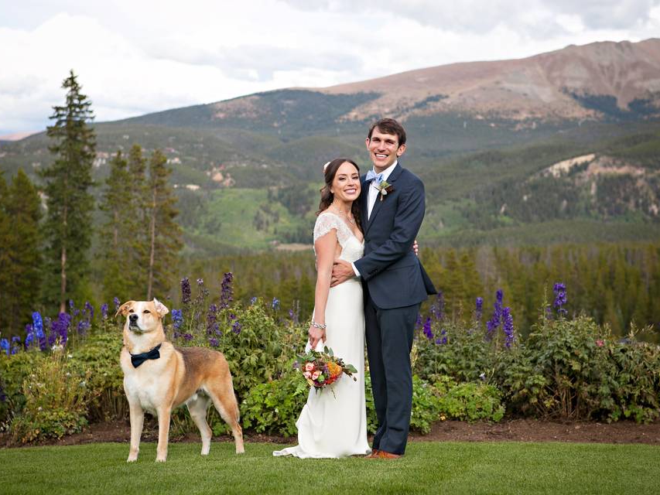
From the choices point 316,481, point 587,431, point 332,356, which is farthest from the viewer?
point 587,431

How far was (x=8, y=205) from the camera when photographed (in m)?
58.2

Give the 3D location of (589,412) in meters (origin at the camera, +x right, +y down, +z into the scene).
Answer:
(3.63, 2.31, 9.85)

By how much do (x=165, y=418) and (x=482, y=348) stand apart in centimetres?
614

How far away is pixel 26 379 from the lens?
944 cm

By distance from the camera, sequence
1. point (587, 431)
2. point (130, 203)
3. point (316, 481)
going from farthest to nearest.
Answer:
1. point (130, 203)
2. point (587, 431)
3. point (316, 481)

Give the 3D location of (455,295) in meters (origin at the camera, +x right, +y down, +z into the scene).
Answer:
(13.28, 5.04, 74.68)

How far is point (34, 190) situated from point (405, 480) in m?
61.1

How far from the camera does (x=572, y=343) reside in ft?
33.0

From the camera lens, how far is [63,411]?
9.38m

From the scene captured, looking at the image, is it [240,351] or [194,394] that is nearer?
[194,394]

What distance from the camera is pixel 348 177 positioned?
270 inches

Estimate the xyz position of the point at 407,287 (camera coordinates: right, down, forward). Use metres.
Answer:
(0.73, 0.38, 6.69)

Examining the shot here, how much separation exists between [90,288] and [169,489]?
48256mm

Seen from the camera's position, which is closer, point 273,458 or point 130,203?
point 273,458

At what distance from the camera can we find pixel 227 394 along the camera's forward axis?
7.79 metres

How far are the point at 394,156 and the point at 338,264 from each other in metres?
1.20

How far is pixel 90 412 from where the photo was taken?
1023 centimetres

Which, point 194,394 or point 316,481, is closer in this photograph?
point 316,481

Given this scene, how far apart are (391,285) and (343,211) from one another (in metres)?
0.92

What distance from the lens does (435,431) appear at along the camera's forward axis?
31.4 ft

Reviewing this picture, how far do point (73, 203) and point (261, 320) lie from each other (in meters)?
43.0

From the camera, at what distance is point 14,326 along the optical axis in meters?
52.8
